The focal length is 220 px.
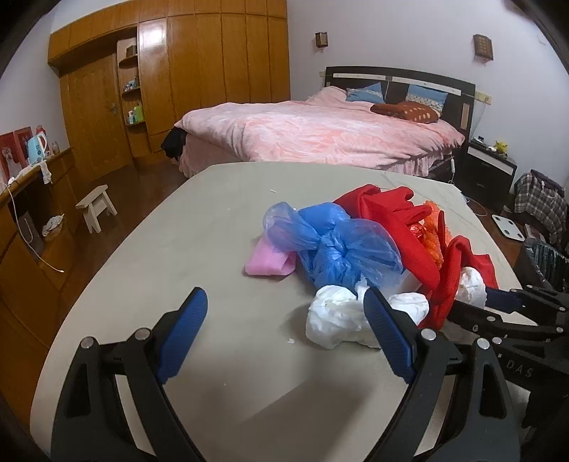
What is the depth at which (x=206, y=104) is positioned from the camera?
8.271 feet

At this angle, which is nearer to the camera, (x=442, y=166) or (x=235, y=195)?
(x=235, y=195)

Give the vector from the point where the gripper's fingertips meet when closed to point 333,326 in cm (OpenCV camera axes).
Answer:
(3.1, 2.5, -0.1)

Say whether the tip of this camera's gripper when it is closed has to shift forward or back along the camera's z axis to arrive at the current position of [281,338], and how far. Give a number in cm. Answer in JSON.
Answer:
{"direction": "forward", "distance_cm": 2.5}

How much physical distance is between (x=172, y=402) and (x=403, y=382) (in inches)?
6.62

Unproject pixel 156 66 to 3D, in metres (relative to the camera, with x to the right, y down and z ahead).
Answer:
(-1.635, -2.108, 1.769)

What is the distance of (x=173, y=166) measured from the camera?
2229mm

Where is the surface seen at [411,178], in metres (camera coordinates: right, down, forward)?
(0.263, -0.115, 0.394)

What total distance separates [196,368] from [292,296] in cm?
10.3

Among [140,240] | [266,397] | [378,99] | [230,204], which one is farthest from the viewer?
[378,99]

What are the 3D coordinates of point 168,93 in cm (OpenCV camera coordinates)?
(-152.4, -181.7, 209.9)

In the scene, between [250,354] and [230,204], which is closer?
[250,354]

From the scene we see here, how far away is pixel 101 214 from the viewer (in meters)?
1.443

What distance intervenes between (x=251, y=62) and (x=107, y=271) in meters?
3.502

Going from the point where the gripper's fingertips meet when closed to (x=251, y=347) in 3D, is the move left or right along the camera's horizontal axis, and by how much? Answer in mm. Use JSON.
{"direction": "left", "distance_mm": 26}

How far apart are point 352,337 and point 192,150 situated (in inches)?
55.70

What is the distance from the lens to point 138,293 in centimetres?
18.8

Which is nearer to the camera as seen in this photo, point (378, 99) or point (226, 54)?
point (378, 99)

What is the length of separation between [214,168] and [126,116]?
115.46 inches

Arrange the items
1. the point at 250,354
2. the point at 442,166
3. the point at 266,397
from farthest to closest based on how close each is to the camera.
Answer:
the point at 442,166 → the point at 250,354 → the point at 266,397

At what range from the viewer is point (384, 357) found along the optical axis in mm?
134

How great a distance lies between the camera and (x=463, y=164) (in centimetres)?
132.7

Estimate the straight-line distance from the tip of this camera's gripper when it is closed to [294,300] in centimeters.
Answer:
5.9

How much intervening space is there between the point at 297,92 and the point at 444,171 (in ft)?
9.140

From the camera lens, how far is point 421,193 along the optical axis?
0.341 metres

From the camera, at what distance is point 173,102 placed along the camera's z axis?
2219mm

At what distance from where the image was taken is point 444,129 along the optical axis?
1224 millimetres
